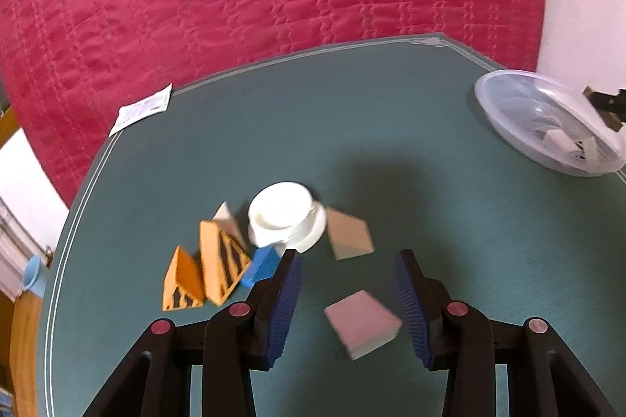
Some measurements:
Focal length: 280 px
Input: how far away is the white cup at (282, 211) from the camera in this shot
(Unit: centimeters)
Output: 20.4 centimeters
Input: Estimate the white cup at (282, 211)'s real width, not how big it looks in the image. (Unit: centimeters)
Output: 5.3 centimeters
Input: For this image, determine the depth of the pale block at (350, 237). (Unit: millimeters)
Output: 196 millimeters
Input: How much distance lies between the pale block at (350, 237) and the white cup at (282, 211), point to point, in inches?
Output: 2.1 inches
